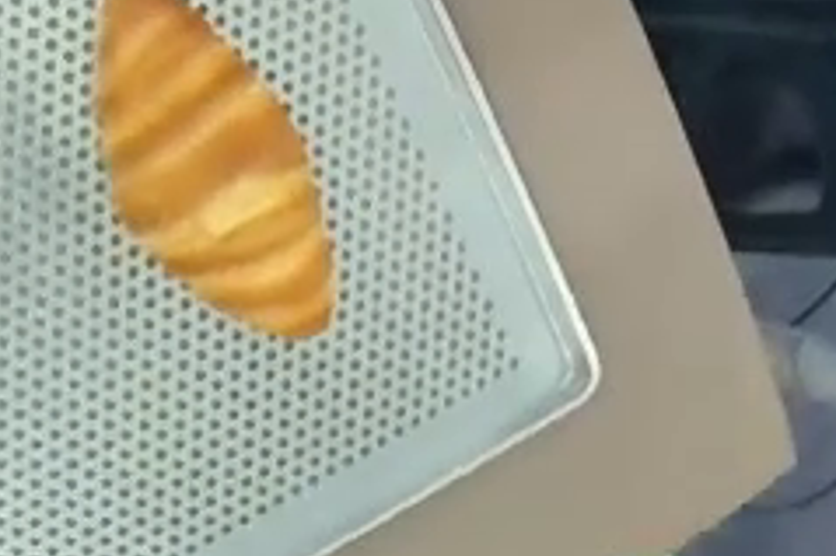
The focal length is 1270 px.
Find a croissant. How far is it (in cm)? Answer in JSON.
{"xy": [211, 152], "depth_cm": 43.6}
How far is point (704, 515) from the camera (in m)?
0.554
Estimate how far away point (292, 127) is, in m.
0.457
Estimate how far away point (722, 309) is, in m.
0.542
